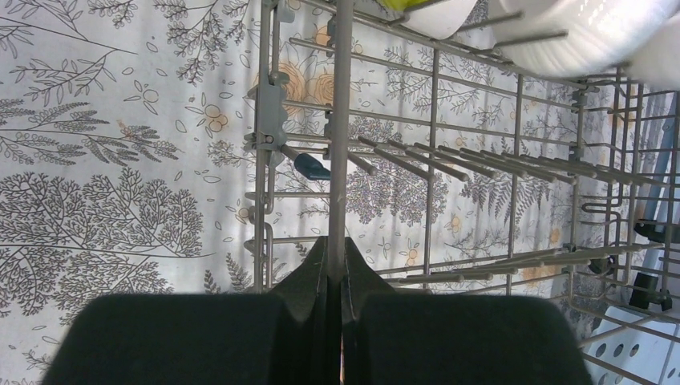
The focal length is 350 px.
Estimate the left/right move needed to align the gripper with the white bowl @ (610, 26).
A. left: 173 mm B. right: 173 mm
B

How far should I advance the hand so its fingertips are level with the white bowl @ (610, 26)?
A. 67 mm B. 141 mm C. 294 mm D. 32 mm
B

